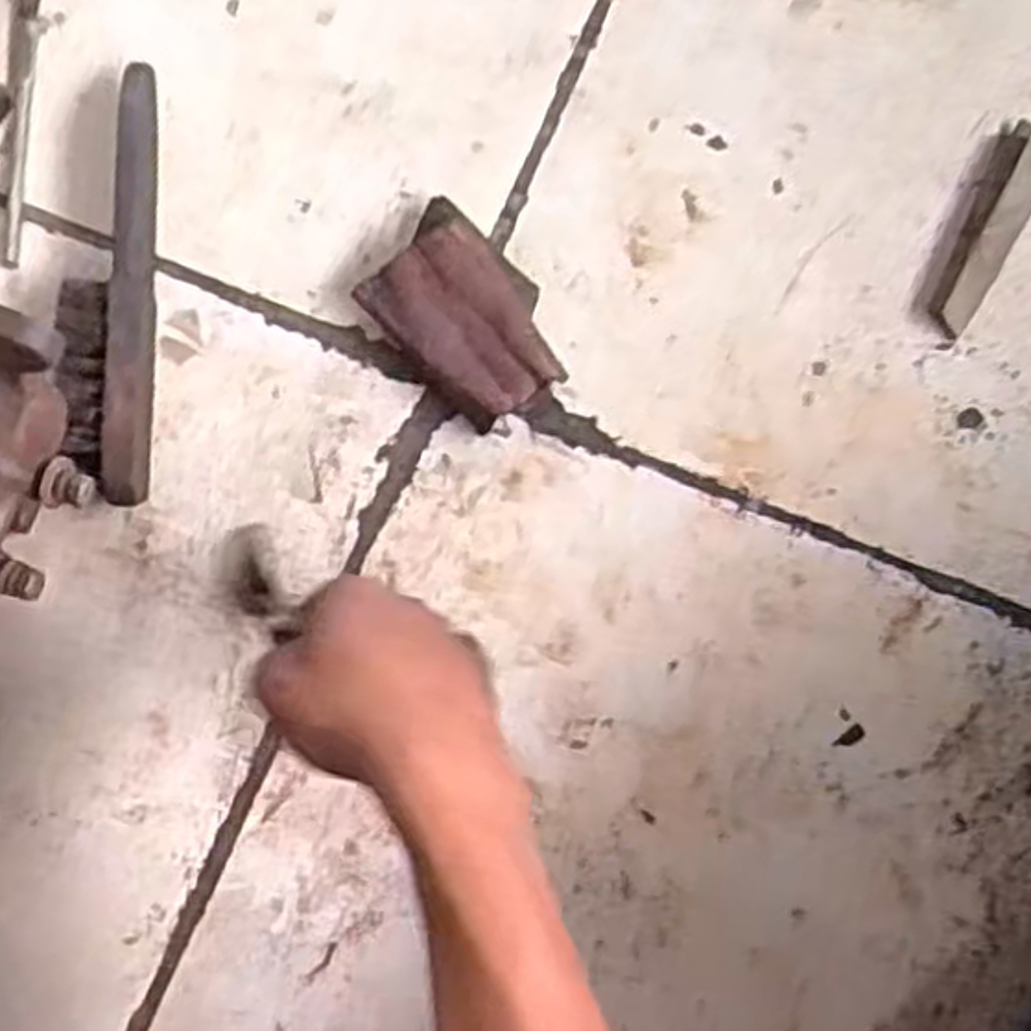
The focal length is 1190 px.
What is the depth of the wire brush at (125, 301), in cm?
60.9
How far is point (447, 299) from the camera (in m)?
0.604
